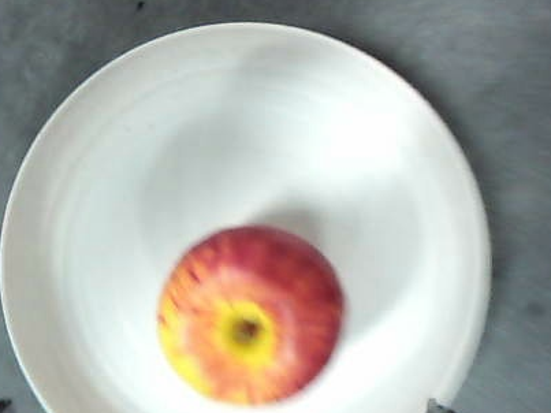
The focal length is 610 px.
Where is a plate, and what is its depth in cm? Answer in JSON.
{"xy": [216, 127], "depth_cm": 26.6}
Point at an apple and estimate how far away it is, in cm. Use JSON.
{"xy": [250, 307], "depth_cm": 21.0}
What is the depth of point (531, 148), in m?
0.25
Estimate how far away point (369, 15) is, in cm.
25.5
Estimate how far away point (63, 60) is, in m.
0.27
